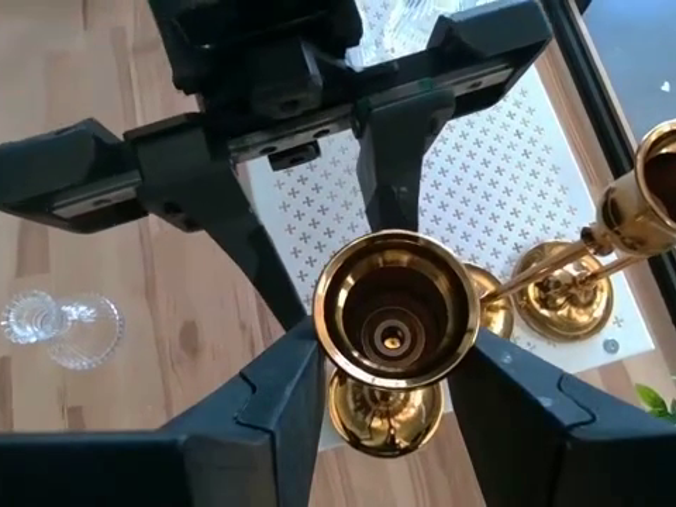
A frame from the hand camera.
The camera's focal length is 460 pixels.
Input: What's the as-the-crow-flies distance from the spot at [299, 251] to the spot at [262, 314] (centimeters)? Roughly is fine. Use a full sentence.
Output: The 3D distance between the spot at [299, 251] and the spot at [262, 314] comes to 16cm.
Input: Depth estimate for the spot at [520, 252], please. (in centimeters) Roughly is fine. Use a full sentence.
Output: The z-distance from the camera to the spot at [520, 252] is 30cm.
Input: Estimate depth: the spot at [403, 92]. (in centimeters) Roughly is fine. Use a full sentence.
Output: In camera coordinates, the spot at [403, 92] has a depth of 16cm.
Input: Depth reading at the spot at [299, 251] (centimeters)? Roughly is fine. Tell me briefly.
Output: The depth of the spot at [299, 251] is 29cm.
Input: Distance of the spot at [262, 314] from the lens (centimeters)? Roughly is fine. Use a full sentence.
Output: The picture puts the spot at [262, 314] at a depth of 43cm.
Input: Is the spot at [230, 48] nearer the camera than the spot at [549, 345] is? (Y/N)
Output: Y
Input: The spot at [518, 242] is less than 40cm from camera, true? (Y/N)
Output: Y
